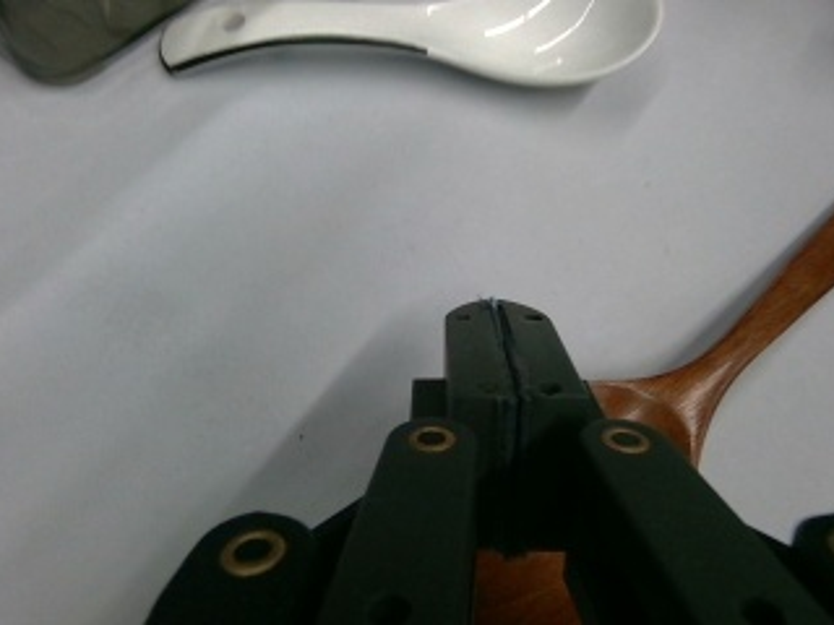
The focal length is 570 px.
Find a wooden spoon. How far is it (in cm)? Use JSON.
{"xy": [671, 399], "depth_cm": 11.8}
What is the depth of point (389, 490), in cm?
6.1
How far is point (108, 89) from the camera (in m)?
0.142
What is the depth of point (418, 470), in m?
0.065
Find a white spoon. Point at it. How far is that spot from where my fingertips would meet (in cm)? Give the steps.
Where the fingertips would meet: at (491, 349), depth ~ 11.4 cm
White spoon: at (525, 42), depth ~ 15.9 cm
Forward = object depth - fingertip depth = 15.9 - 11.4 = 4.5 cm
Right of the fingertips ~ 1.4 cm
Down from the fingertips ~ -8.4 cm
Distance = sqrt(forward**2 + right**2 + down**2) = sqrt(4.5**2 + 1.4**2 + (-8.4)**2) = 9.6 cm
